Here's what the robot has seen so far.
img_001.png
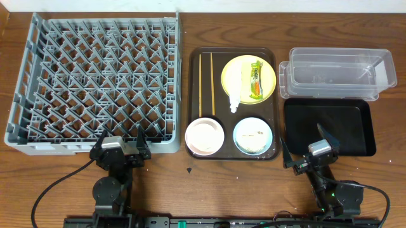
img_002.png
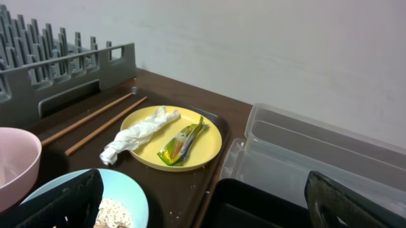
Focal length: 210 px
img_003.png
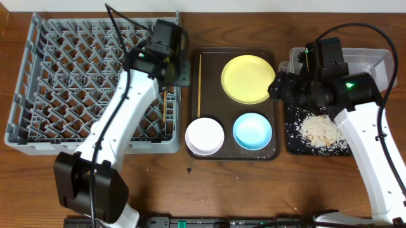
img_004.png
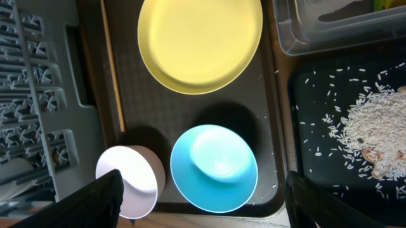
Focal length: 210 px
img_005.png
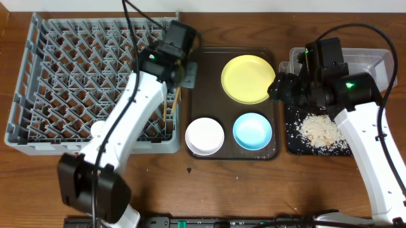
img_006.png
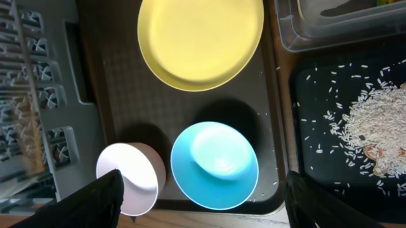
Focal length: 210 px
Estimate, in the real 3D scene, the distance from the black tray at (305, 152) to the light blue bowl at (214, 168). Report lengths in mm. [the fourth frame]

Straight-line distance, the black tray at (305, 152) to the light blue bowl at (214, 168): 129 mm.

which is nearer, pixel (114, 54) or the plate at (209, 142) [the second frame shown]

When pixel (114, 54) and the plate at (209, 142) are compared by distance to the camera, the closer is the plate at (209, 142).

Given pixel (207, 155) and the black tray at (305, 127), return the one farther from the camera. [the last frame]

Between pixel (207, 155) and the black tray at (305, 127), the one lying at greater depth is pixel (207, 155).

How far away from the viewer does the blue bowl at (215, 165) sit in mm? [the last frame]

Looking through the camera, the blue bowl at (215, 165) is about 316 mm away.

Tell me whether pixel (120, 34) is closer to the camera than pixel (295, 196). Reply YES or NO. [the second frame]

NO

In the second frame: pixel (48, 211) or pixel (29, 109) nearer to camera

Of pixel (29, 109) and pixel (48, 211), the one nearer the lens is pixel (48, 211).

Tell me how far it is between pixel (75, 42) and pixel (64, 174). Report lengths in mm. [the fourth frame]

The Euclidean distance from pixel (75, 42) to pixel (64, 174) measures 229 mm.

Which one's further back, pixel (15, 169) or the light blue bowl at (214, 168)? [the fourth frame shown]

Of pixel (15, 169) and the light blue bowl at (214, 168), the more remote from the camera is pixel (15, 169).

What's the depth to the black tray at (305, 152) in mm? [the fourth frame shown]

The depth of the black tray at (305, 152) is 273 mm.

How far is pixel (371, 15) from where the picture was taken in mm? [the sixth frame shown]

The picture puts pixel (371, 15) at a depth of 220 mm.

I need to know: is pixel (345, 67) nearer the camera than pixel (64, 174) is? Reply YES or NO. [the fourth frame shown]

YES

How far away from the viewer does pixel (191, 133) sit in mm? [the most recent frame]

The camera sees pixel (191, 133) at a depth of 296 mm.

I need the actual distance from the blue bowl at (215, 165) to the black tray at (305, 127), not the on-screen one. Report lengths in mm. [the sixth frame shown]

Straight-line distance, the blue bowl at (215, 165) to the black tray at (305, 127): 138 mm.

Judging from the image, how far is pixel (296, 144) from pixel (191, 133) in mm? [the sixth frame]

The 3D distance between pixel (296, 144) and pixel (191, 133) comes to 143 mm.

